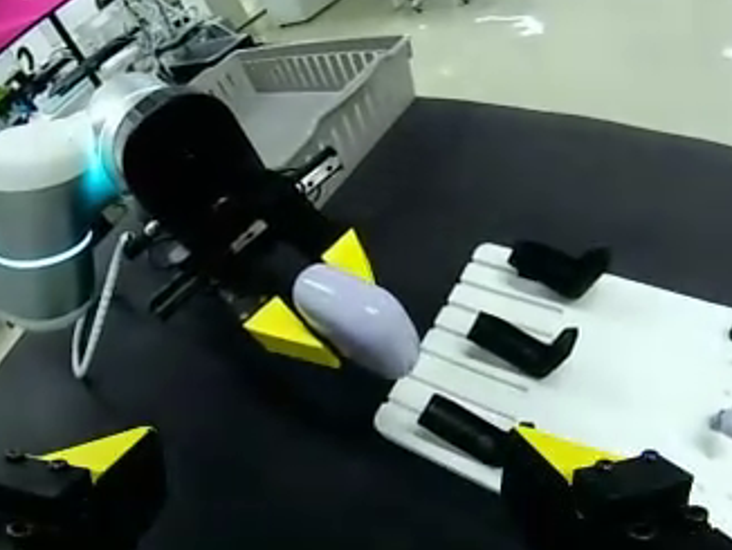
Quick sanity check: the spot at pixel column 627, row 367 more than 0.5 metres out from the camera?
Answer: No
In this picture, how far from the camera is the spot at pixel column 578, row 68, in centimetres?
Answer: 183.1 centimetres
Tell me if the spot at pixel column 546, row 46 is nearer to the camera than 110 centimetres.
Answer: No
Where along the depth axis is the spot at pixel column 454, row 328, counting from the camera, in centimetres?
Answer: 31.0 centimetres
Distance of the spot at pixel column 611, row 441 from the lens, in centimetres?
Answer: 22.4 centimetres
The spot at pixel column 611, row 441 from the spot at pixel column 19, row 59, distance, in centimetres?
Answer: 300.7 centimetres
